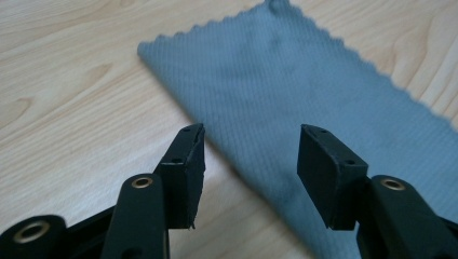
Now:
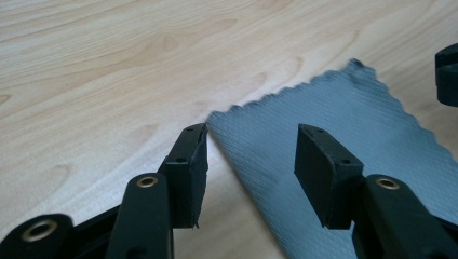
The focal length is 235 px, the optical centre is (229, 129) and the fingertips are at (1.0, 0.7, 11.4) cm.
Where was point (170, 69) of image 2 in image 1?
[125, 21]
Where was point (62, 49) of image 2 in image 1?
[26, 9]
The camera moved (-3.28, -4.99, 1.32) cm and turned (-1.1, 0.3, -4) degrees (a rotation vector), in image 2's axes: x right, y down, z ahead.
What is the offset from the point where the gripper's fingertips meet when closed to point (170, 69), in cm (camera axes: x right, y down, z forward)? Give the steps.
Match in image 1: (125, 21)
Lens distortion: small
Corrected for the turn = (125, 21) rotated by (1.1, -0.3, 4) degrees = (131, 8)
Shift in y = 8 - 69 = -61 px
Pixels from centre = 8 - 129 = -121 px
Depth = (focal length × move down - pixels from centre × move ahead) / shift = (235 × (-4.99) - (-121) × 1.32) / (-61) = (-1172.65 - (-159.72)) / (-61) = -1012.93 / (-61) = 16.6 cm
Right of the camera = (x - centre x) × depth / focal length = (170 - 229) × 16.6 / 235 = -4.2 cm
Down from the camera = (y - centre y) × depth / focal length = (69 - 129) × 16.6 / 235 = -4.2 cm
Offset = (right, down, depth) - fingertips = (-4.2, -4.2, 16.6) - (1.0, 0.7, 11.4) = (-5.2, -4.9, 5.2) cm
Between the fingers? no
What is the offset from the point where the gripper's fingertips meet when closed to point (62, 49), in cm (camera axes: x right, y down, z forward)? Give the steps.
Match in image 1: (26, 9)
Lens distortion: small
Corrected for the turn = (26, 9) rotated by (1.1, -0.3, 4) degrees = (31, -11)
Shift in y = -11 - 49 = -60 px
Pixels from centre = -11 - 129 = -140 px
Depth = (focal length × move down - pixels from centre × move ahead) / shift = (235 × (-4.99) - (-140) × 1.32) / (-60) = (-1172.65 - (-184.8)) / (-60) = -987.85 / (-60) = 16.5 cm
Right of the camera ≈ -11.9 cm
Down from the camera ≈ -5.7 cm
Offset = (right, down, depth) - fingertips = (-11.9, -5.7, 16.5) - (1.0, 0.7, 11.4) = (-12.9, -6.4, 5.1) cm
Between the fingers? no
